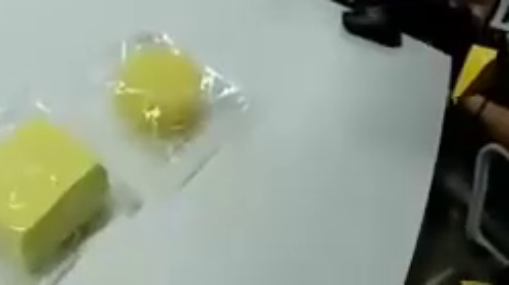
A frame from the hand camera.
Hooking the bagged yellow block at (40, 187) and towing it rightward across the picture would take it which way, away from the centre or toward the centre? Toward the centre
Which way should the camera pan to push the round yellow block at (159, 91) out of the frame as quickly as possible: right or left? Right
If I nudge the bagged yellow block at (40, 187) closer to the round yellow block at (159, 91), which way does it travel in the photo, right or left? Right
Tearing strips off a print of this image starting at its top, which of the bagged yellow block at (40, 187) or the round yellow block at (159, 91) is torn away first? The round yellow block
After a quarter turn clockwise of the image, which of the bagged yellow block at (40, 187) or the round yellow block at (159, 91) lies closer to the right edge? The round yellow block
